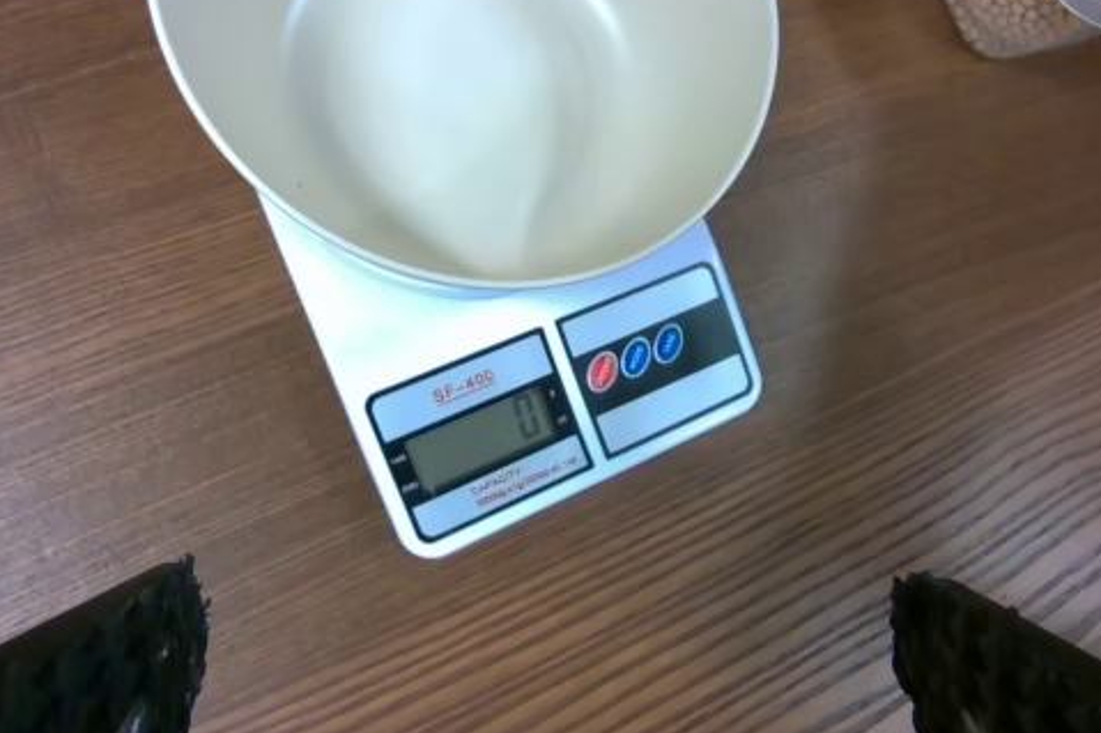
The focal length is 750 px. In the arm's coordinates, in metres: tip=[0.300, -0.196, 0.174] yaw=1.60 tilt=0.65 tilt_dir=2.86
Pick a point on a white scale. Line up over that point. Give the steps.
White scale: pixel (527, 389)
Going straight down, the gripper lands at: (451, 519)
Gap right in the picture ≈ 0.024 m
Gap up in the picture ≈ 0.045 m
Picture right, in the arm's axes = (cos(yaw), sin(yaw)) = (cos(1.60), sin(1.60)) = (-0.029, 1.000)
Picture up, in the arm's axes = (-sin(yaw), cos(yaw)) = (-1.000, -0.029)
Move = gap right · picture right + gap up · picture up = 0.024 · (-0.029, 1.000) + 0.045 · (-1.000, -0.029) = (-0.046, 0.023) m
New position = tip + move = (0.300, -0.196) + (-0.046, 0.023) = (0.254, -0.173) m
Distance to move = √((-0.046)² + 0.023²) = 0.051 m
Lined up to begin with (within 0.02 m)? 0.051 ≥ 0.02, so no
